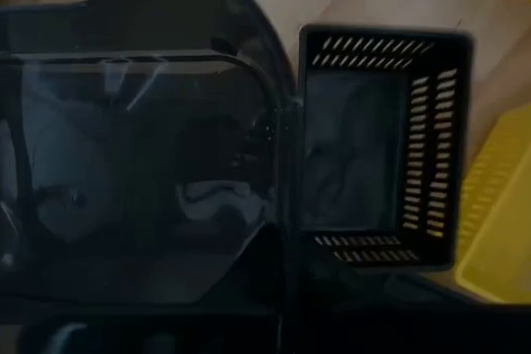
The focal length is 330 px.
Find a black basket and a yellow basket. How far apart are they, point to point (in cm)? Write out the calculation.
Black basket: pixel (385, 77), depth ~ 25.2 cm
Yellow basket: pixel (516, 269), depth ~ 29.0 cm
Offset in the image plane ~ 20.6 cm
Depth offset = 29.0 - 25.2 = 3.8 cm
Straight-line distance = sqrt(offset in the image plane**2 + depth offset**2) = sqrt(20.6**2 + 3.8**2) = 20.9 cm
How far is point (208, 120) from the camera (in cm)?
21.8
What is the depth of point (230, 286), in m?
0.065
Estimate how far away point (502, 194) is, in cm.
22.8
